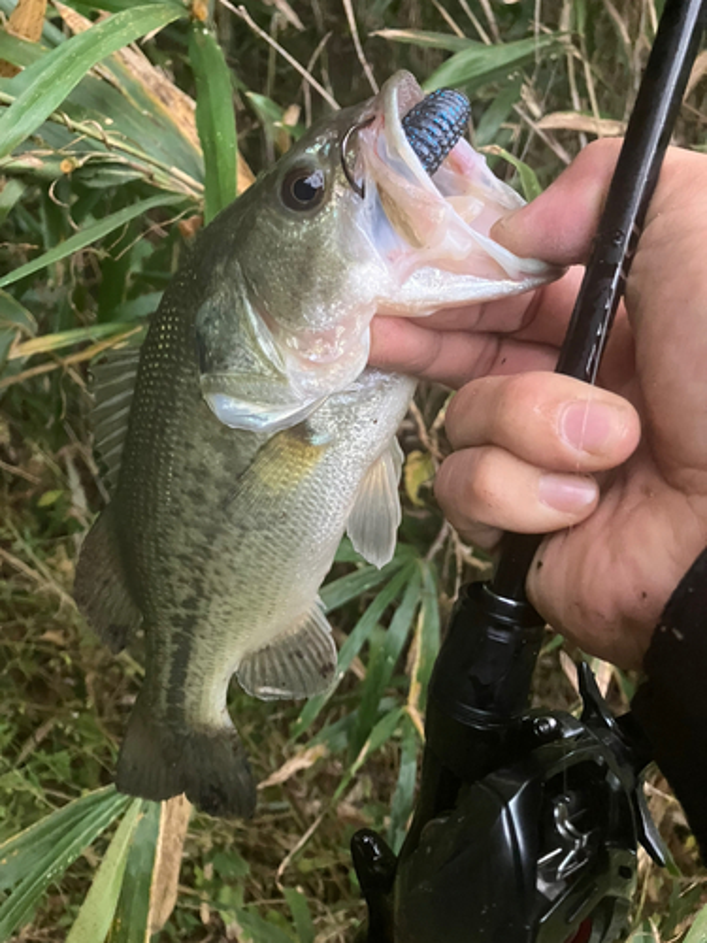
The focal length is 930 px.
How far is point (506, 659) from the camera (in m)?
0.209
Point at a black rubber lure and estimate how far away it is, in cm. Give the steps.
Pixel: (436, 125)
Endpoints: (421, 163), (453, 89)
Size in pixels = sqrt((453 - 421)**2 + (163 - 89)**2) = 81 px
Actual size ~ 1.9 cm
Distance = focal length * actual size / size in pixels = 930 * 1.9 / 81 = 21.8 cm
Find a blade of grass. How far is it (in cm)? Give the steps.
Pixel: (213, 119)
Endpoints: (200, 23), (219, 212)
Size in pixels = sqrt((219 - 200)**2 + (212 - 23)**2) = 190 px
Actual size ~ 6.1 cm
Distance = focal length * actual size / size in pixels = 930 * 6.1 / 190 = 29.9 cm
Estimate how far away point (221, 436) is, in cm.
26.2
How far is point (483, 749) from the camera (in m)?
0.213
